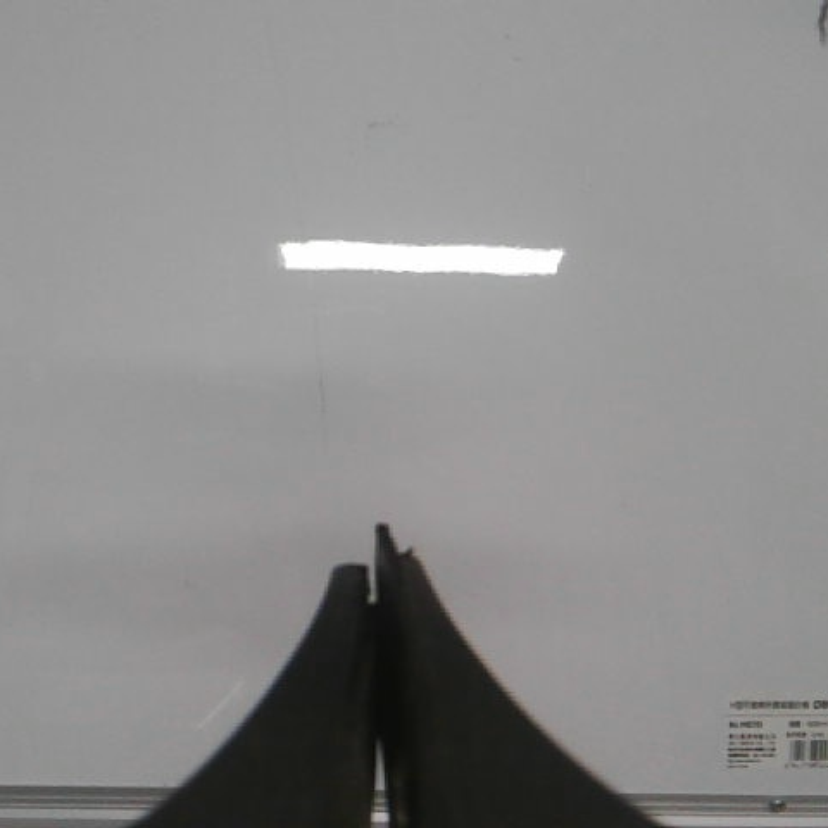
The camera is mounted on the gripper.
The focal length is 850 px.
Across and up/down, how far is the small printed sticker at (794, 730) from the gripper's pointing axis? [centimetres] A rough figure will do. 16 cm right; 17 cm down
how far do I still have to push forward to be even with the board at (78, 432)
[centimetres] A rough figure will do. 19 cm
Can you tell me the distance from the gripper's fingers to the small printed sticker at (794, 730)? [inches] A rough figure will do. 11 in
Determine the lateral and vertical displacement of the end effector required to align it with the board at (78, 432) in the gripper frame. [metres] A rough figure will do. 0.11 m left; 0.05 m down
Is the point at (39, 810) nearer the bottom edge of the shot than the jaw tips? yes
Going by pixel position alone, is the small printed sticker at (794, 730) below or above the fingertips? below
